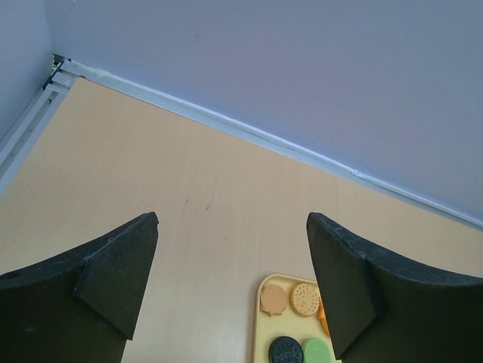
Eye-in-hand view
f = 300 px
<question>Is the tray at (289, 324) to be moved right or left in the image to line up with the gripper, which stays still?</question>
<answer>left</answer>
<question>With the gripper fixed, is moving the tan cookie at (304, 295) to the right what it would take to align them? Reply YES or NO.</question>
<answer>NO</answer>
